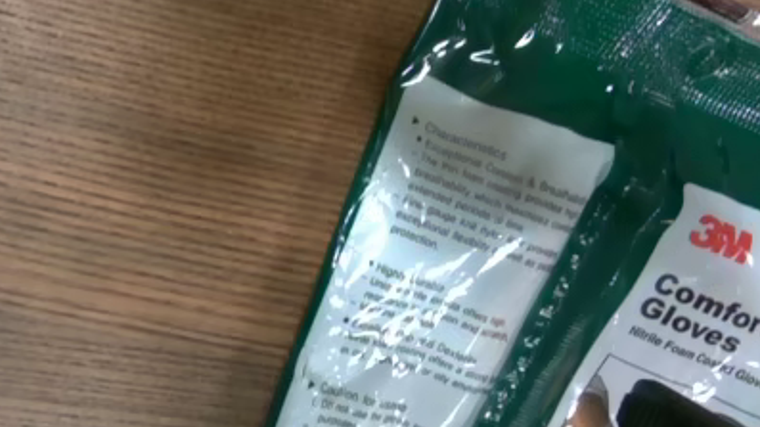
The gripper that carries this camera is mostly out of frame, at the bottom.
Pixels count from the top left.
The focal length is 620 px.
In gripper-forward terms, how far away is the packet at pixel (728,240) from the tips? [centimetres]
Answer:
6.2 centimetres
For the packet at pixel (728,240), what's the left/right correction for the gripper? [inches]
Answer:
4.2 inches right
